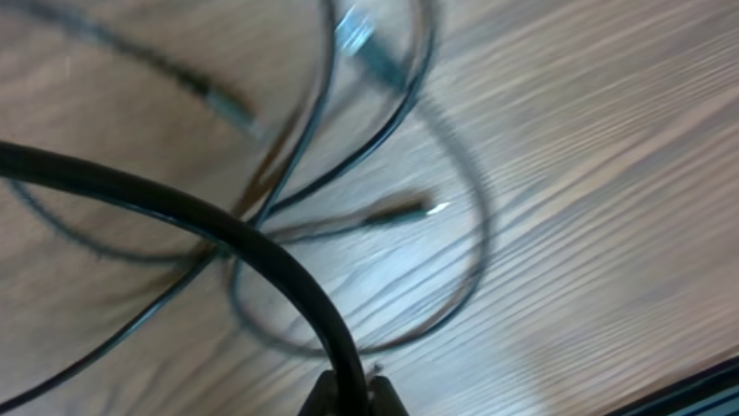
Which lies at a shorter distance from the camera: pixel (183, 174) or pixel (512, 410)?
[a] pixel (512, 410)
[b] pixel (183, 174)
[b] pixel (183, 174)
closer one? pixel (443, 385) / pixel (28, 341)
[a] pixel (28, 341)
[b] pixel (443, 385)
[a] pixel (28, 341)
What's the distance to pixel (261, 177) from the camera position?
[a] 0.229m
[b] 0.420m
[a] 0.229m
